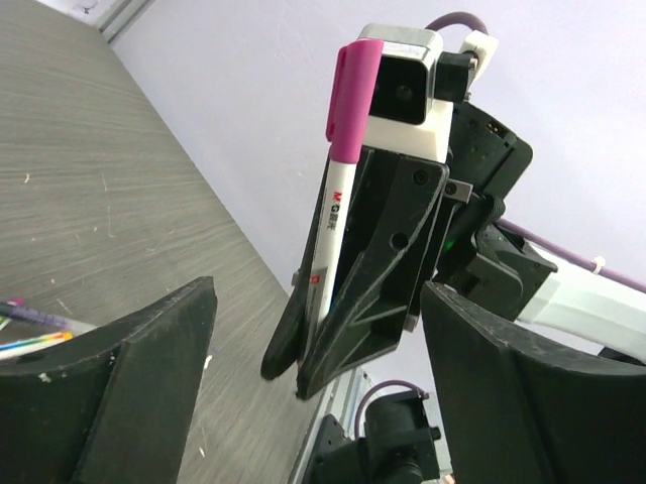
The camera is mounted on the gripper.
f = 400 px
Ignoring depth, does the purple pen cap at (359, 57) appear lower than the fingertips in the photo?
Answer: No
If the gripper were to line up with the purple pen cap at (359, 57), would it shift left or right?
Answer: Right
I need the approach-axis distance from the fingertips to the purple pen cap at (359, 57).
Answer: Around 48 mm
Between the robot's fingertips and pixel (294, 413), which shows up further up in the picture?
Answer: The robot's fingertips
